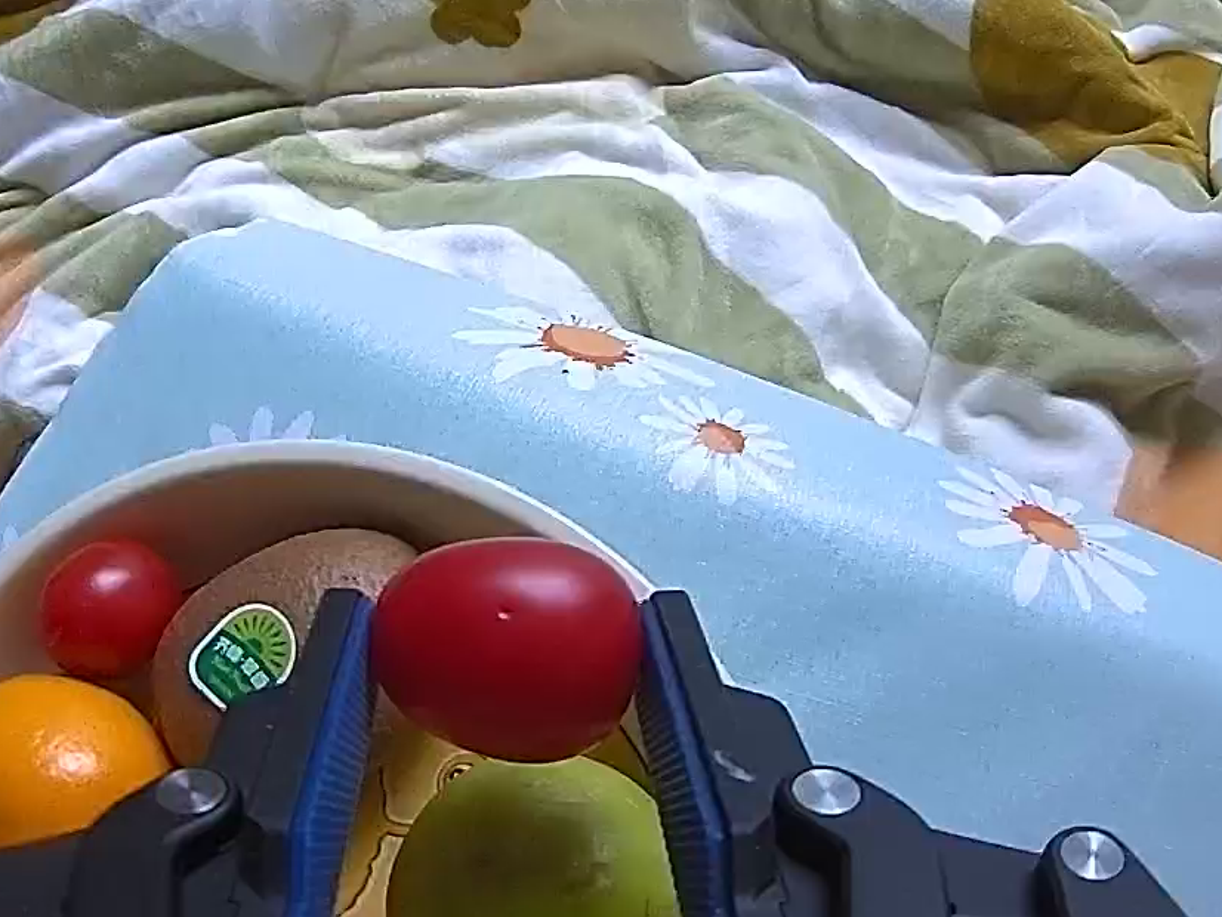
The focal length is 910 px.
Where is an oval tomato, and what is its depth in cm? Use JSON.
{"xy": [508, 647], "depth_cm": 10.5}
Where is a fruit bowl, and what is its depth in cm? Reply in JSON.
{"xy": [212, 506], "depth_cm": 18.2}
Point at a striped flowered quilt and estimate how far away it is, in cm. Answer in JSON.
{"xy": [804, 25], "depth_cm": 48.1}
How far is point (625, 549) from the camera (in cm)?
19.5
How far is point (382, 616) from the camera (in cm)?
11.4
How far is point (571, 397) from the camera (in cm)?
22.0
